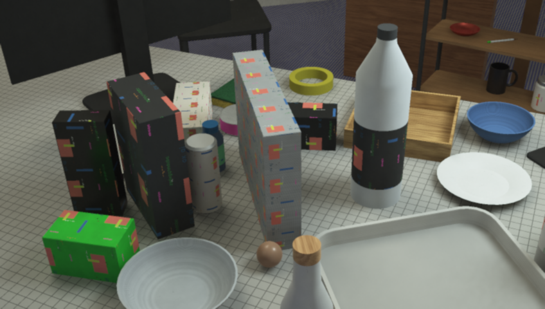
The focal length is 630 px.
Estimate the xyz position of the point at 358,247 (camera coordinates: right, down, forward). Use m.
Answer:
(0.137, 0.147, 1.001)

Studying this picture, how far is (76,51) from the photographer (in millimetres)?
1297

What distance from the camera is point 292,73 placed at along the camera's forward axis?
4.878 feet

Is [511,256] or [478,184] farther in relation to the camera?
[478,184]

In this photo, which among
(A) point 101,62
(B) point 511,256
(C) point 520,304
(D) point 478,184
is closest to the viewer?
(C) point 520,304

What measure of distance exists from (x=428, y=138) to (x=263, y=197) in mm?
456

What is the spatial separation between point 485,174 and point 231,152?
1.579ft

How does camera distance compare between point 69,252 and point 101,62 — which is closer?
point 69,252

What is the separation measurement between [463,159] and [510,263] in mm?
271

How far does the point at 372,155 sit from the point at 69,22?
66.8 centimetres

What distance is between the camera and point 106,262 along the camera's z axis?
93.2cm

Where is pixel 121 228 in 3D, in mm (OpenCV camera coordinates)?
(-225, 111, 946)

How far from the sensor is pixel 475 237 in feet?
3.325

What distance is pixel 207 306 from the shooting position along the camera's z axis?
0.899m

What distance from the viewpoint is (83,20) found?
127.9 cm

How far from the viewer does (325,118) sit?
1.207 meters

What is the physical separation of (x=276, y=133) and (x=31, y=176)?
560mm

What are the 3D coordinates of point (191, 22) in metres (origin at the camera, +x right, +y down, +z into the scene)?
(-0.184, -0.299, 1.443)

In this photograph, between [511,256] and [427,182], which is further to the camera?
[427,182]

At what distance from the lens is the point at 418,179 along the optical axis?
115.5 cm

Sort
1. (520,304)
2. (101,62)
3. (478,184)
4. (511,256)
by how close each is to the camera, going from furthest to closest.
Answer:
(101,62), (478,184), (511,256), (520,304)

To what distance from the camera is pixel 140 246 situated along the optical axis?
102.1cm

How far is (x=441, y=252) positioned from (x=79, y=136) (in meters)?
0.597
